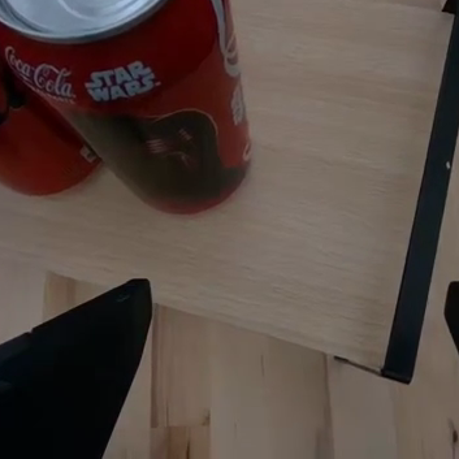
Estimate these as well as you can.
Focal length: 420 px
* **fingertip-to-thin dark bar at pixel x=407, y=327 distance:** 7.1 cm
* **in-plane offset from the gripper's centerline to the can at pixel x=124, y=53:** left 4.3 cm, up 6.0 cm
* **jaw tips to the can at pixel x=124, y=53 forward along the approach axis:** 0.9 cm
